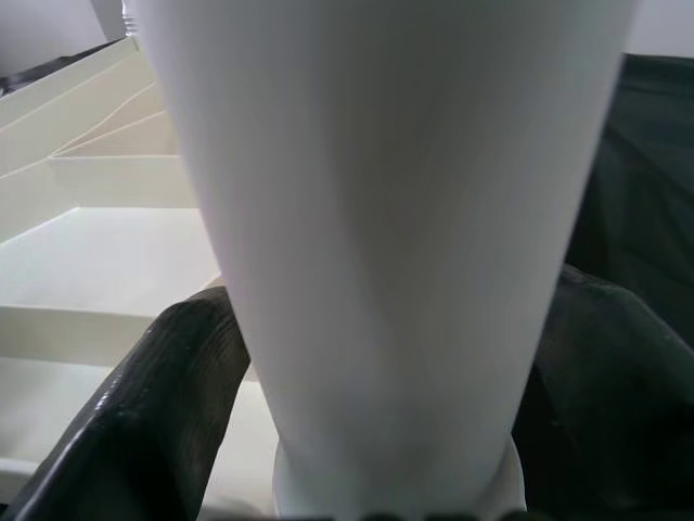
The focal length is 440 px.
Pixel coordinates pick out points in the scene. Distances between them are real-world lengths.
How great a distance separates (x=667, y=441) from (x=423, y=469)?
33 millimetres

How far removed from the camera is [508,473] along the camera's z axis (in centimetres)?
7.6

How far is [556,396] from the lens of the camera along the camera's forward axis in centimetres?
7.5

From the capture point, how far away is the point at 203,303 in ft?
0.237

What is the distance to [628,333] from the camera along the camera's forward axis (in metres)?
0.064

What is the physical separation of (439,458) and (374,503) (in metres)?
0.014

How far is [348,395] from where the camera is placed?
0.057 meters

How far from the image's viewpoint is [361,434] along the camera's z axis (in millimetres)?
60

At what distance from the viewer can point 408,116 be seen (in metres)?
0.039

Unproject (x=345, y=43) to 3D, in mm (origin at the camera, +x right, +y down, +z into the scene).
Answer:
(0, -17, 36)

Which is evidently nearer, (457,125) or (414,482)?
(457,125)

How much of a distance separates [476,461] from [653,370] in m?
0.028

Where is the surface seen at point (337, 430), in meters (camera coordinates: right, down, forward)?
(-0.001, 0.025, 0.061)

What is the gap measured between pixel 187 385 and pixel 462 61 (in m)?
0.054

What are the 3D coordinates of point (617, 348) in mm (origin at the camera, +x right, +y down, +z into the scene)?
(40, 14, 65)

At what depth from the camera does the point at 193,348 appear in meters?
0.065

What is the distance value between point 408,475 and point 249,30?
0.200 ft

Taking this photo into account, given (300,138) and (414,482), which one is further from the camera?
(414,482)

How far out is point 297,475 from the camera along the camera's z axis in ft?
0.242

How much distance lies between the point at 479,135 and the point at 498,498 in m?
0.064
